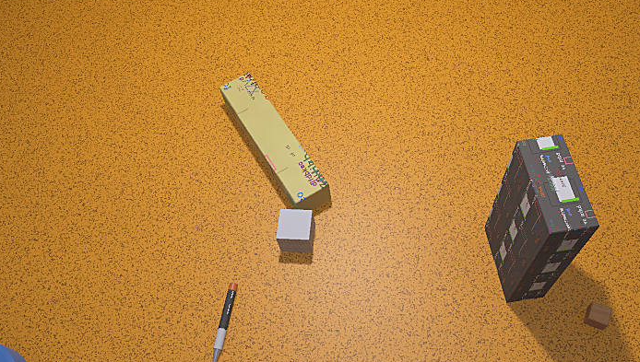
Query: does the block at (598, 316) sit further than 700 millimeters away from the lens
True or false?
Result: False
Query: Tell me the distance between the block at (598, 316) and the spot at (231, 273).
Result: Approximately 384 millimeters
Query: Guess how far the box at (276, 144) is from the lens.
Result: Approximately 664 millimeters
